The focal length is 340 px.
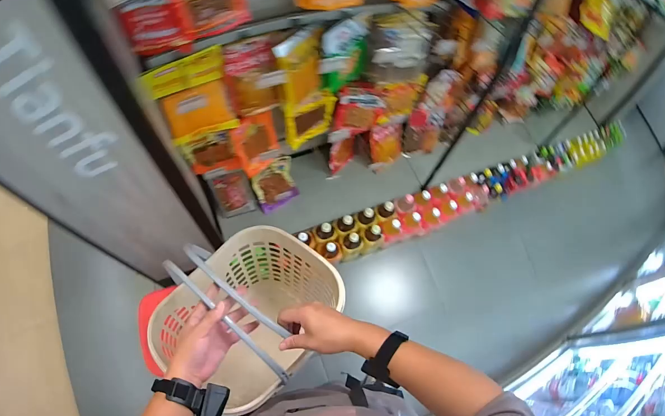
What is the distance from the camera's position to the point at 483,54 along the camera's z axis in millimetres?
1146

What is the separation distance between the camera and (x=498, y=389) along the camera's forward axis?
1.175ft

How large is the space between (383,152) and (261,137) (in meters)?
0.615

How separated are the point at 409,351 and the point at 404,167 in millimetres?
1225

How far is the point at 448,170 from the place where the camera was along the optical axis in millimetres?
1515

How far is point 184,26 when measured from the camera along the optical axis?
23.97 inches

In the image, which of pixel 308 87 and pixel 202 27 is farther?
pixel 308 87

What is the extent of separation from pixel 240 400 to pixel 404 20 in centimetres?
115.3

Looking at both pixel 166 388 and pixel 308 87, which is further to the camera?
pixel 308 87

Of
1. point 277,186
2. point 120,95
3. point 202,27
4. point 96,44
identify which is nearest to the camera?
point 96,44

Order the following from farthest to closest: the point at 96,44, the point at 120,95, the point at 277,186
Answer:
the point at 277,186 > the point at 120,95 > the point at 96,44

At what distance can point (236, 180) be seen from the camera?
4.145 feet

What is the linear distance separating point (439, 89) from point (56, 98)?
1286 millimetres

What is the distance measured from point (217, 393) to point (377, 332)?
244 millimetres

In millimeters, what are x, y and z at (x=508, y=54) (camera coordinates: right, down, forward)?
(743, -631, 1171)

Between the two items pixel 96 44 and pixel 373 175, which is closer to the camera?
pixel 96 44

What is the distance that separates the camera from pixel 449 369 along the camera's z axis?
15.49 inches

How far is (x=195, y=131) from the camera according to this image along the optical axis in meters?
0.961

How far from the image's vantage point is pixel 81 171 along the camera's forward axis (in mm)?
544

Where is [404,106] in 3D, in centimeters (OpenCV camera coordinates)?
(31.5, -43.3, 140.3)

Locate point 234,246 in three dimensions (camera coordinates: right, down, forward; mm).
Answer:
(-227, 88, 768)

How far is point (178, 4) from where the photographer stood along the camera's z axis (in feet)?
1.858

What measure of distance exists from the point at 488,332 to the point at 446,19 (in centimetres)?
224.7
